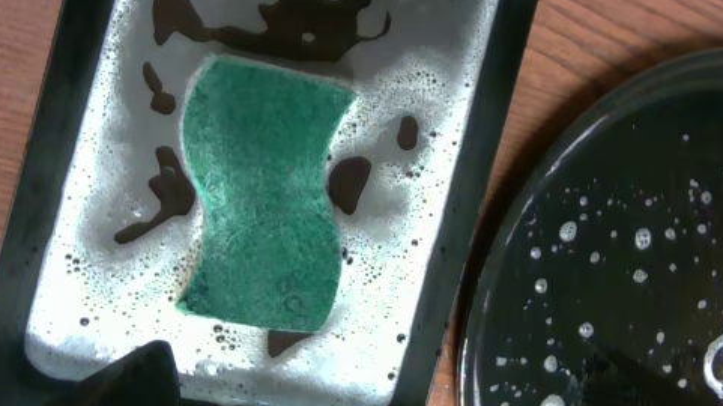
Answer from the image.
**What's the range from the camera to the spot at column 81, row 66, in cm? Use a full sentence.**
The camera sees the spot at column 81, row 66 at a depth of 21.1 centimetres.

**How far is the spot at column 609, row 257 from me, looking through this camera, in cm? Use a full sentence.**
The z-distance from the camera to the spot at column 609, row 257 is 28.0 centimetres.

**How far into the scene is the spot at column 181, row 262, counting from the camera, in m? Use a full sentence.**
The distance from the camera to the spot at column 181, row 262 is 0.231 metres.

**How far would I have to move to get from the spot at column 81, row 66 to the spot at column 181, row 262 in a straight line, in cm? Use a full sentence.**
In the real scene, the spot at column 81, row 66 and the spot at column 181, row 262 are separated by 9.5 centimetres, point to point.

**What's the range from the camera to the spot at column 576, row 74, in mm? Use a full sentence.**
The estimated depth of the spot at column 576, row 74 from the camera is 272 millimetres.

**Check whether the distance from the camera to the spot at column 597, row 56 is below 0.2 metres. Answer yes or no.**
no

